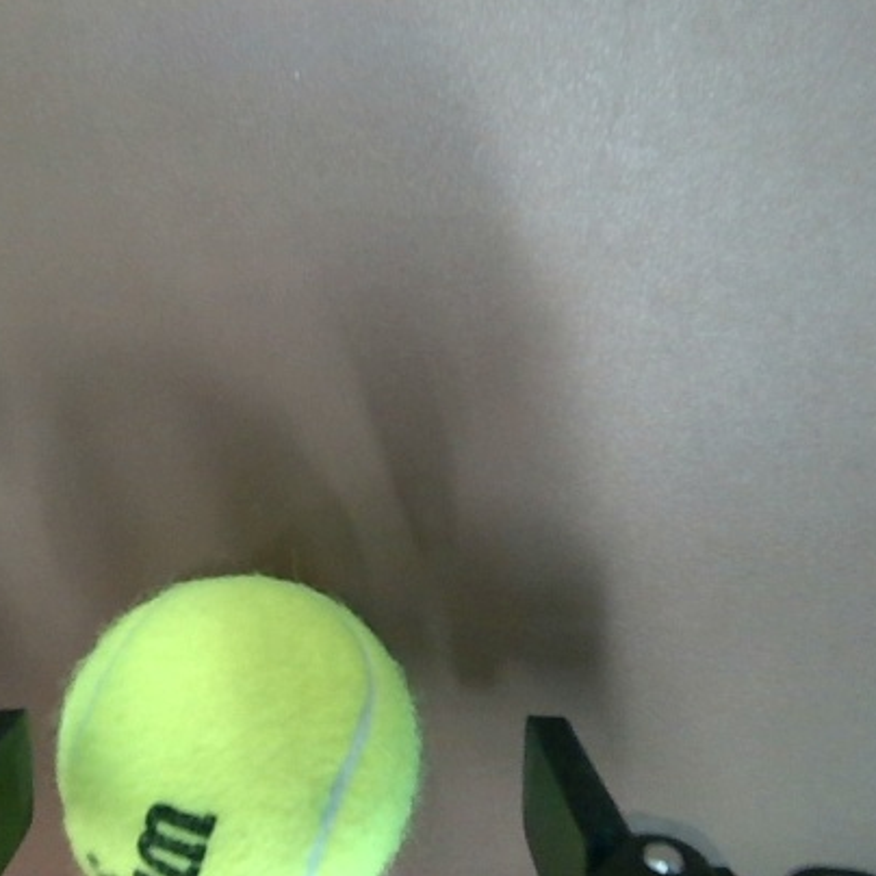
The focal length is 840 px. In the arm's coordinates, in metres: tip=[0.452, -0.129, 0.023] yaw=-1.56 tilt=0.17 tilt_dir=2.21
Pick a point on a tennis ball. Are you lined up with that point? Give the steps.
Tennis ball: at (237, 746)
Spot straight below the gripper: (286, 735)
Gap right in the picture ≈ -0.002 m
Gap up in the picture ≈ 0.017 m
Picture right, in the arm's axes = (cos(yaw), sin(yaw)) = (cos(-1.56), sin(-1.56)) = (0.011, -1.000)
Picture up, in the arm's axes = (-sin(yaw), cos(yaw)) = (1.000, 0.011)
Move = gap right × picture right + gap up × picture up = -0.002 × (0.011, -1.000) + 0.017 × (1.000, 0.011) = (0.017, 0.002) m
Target = tip + move = (0.452, -0.129) + (0.017, 0.002) = (0.469, -0.127) m
Distance to move = √(0.017² + 0.002²) = 0.017 m
Lined up (within 0.02 m)? 0.017 < 0.02, so yes
